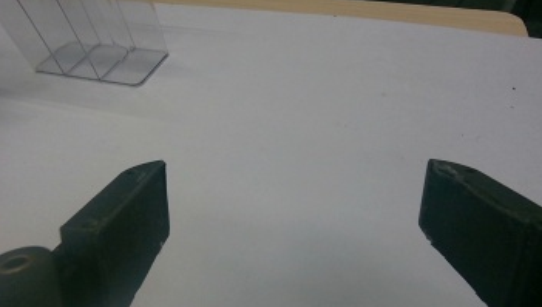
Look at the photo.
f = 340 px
1. I want to know how far the spot at column 20, row 278 is from the spot at column 27, row 68. [cm]
Close to 36.5 centimetres.
2. Estimate depth: the spot at column 199, row 11. [cm]
39.1 centimetres.
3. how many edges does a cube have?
a cube has twelve edges.
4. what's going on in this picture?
two dark gripper fingers are open over a mostly bare, whitish table, with a clear plastic divided holder near the top left corner.
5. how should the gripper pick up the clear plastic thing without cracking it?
grip it gently by the sides
6. Which is at a greater distance from the camera, the organizer at column 76, row 26 or the spot at column 357, row 184?
That would be the organizer at column 76, row 26.
7. Checking: how far is the spot at column 345, row 101 from my camera right now? [cm]
The camera is 26.7 centimetres from the spot at column 345, row 101.
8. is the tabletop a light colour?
yes, it is
